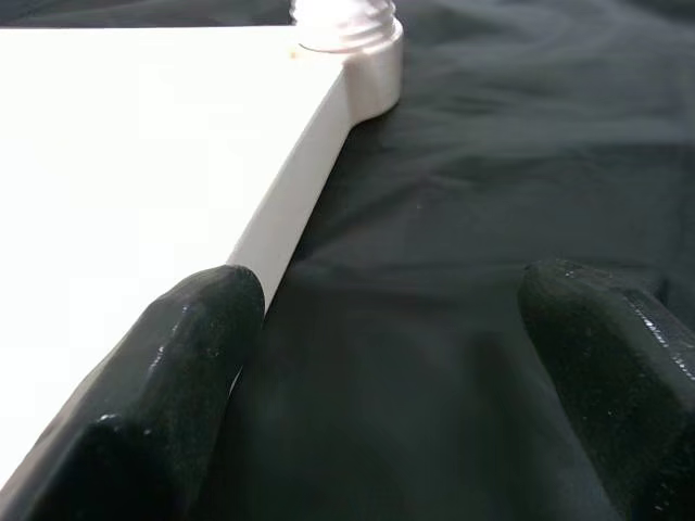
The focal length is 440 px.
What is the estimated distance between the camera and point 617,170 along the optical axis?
19.5 cm

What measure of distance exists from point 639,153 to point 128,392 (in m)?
0.226

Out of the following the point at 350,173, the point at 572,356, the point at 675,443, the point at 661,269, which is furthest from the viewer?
the point at 350,173

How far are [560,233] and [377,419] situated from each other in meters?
0.104

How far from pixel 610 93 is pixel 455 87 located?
8.4 cm

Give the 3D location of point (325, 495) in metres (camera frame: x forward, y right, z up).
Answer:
(0.119, -0.007, -0.064)

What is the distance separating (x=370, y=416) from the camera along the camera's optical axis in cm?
13.2

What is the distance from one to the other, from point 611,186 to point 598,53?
13.8 centimetres

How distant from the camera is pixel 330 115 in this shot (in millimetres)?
199

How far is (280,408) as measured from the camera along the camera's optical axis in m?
0.137

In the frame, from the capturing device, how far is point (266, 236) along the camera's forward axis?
0.144 meters

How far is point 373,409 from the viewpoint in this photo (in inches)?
5.24

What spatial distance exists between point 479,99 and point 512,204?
94 mm

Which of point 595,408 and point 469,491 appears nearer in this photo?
point 595,408

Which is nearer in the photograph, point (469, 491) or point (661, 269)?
point (469, 491)

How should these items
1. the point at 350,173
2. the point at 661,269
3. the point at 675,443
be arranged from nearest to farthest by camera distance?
the point at 675,443
the point at 661,269
the point at 350,173

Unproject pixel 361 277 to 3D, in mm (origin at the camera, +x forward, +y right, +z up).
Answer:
(170, 3, -7)

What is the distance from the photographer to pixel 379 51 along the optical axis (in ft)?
0.721

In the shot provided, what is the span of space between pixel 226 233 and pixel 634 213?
0.159 m

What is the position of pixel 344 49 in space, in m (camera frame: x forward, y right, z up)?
(0.215, -0.004, 0.102)

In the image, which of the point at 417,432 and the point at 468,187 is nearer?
the point at 417,432

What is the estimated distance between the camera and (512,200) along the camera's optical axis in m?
0.189

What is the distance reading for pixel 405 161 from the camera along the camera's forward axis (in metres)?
0.220
